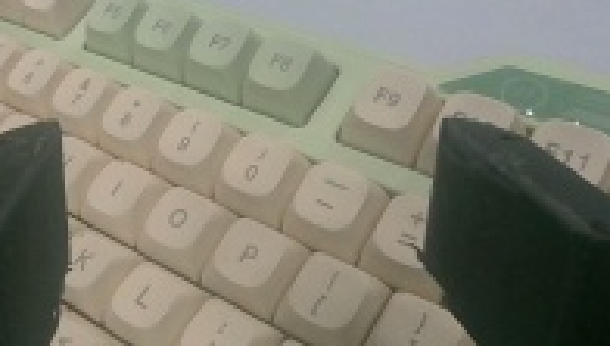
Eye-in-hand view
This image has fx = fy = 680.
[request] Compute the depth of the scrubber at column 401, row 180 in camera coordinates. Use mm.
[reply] no scrubber in this image
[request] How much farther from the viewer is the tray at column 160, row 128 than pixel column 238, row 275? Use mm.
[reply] can't see any tray
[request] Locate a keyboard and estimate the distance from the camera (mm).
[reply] column 166, row 48, 176 millimetres
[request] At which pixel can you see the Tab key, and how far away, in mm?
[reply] not in the image
